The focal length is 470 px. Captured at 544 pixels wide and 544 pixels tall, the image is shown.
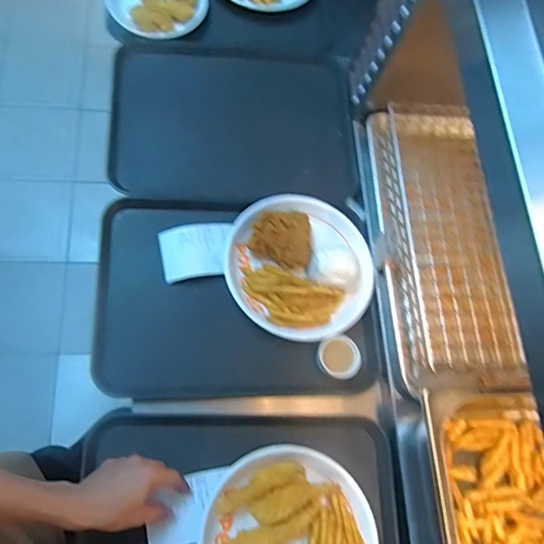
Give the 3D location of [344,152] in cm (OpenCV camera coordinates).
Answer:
(12.1, -20.6, 83.0)

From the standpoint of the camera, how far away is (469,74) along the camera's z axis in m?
0.435

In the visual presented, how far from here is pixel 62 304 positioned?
1.411m

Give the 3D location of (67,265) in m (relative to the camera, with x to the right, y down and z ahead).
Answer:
(-0.655, -0.020, 1.461)

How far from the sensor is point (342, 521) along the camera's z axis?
0.606 meters

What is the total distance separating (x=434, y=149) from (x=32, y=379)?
120.4 cm

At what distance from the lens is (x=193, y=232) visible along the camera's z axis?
0.701 meters

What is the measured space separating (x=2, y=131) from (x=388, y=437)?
1.563 meters

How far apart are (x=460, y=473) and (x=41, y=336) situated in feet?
3.887

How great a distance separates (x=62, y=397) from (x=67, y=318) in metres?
0.236

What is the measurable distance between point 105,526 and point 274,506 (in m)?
0.211

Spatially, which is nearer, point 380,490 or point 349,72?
point 380,490

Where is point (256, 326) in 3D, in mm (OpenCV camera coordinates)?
(-23, 80, 693)

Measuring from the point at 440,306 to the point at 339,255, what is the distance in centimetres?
16.7

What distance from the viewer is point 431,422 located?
0.564 m

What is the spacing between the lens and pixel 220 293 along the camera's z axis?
0.699 m

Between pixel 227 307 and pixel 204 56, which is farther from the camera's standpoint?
pixel 204 56

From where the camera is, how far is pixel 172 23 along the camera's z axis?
2.680 ft

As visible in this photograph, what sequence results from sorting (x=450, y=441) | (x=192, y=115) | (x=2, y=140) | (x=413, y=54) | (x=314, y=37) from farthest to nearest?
(x=2, y=140) → (x=314, y=37) → (x=192, y=115) → (x=413, y=54) → (x=450, y=441)

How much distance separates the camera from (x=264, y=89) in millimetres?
847

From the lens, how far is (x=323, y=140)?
0.839 meters

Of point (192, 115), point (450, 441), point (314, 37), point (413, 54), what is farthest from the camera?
point (314, 37)

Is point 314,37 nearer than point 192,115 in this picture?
No
